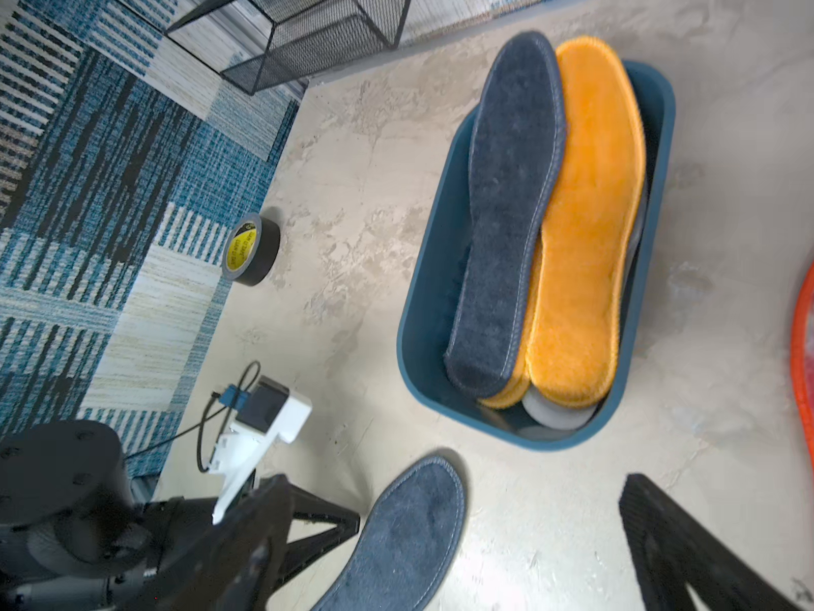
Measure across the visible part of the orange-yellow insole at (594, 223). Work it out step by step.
Real span ≈ 6.1 cm
Edge pixels: (544, 218), (631, 227)
Span in pixels = √((631 − 544)² + (227 − 218)²) = 87 px
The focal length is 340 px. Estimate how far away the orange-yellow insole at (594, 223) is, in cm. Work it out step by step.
Distance from the camera = focal length × real span ÷ span in pixels = 340 × 6.1 ÷ 87 = 23.8 cm
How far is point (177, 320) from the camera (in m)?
0.602
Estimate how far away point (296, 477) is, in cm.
38.3
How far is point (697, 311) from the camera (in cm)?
22.8
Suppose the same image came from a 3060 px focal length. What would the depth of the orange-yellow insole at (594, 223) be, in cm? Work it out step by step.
Distance from the camera = focal length × real span ÷ span in pixels = 3060 × 6.1 ÷ 87 = 214.6 cm
